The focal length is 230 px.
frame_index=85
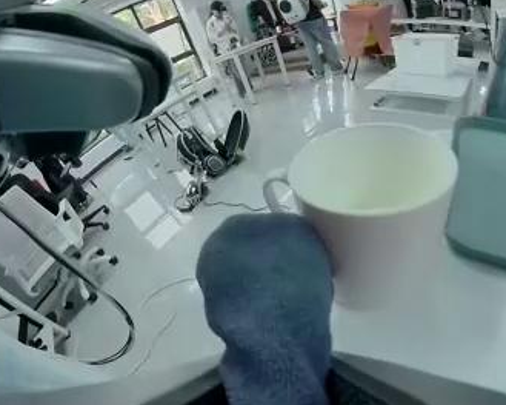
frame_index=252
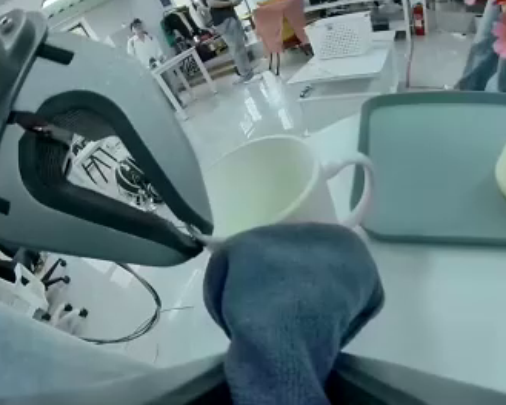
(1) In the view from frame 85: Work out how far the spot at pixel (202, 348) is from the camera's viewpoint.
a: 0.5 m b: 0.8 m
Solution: b: 0.8 m
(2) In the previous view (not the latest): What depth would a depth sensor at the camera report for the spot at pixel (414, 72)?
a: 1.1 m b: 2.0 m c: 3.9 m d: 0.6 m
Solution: a: 1.1 m
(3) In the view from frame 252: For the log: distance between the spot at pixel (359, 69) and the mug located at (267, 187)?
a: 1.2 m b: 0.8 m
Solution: a: 1.2 m
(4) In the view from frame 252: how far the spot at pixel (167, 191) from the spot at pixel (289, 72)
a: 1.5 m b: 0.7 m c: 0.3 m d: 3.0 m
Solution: d: 3.0 m
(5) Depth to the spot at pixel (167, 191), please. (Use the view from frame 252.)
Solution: 0.1 m.
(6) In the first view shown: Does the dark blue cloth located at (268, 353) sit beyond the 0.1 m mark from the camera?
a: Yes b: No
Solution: b: No
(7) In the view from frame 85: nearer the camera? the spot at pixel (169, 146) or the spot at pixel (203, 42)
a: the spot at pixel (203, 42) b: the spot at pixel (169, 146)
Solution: b: the spot at pixel (169, 146)
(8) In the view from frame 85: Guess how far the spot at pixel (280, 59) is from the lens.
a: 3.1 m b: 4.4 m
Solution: a: 3.1 m
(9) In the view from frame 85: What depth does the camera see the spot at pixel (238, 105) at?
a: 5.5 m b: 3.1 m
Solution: b: 3.1 m
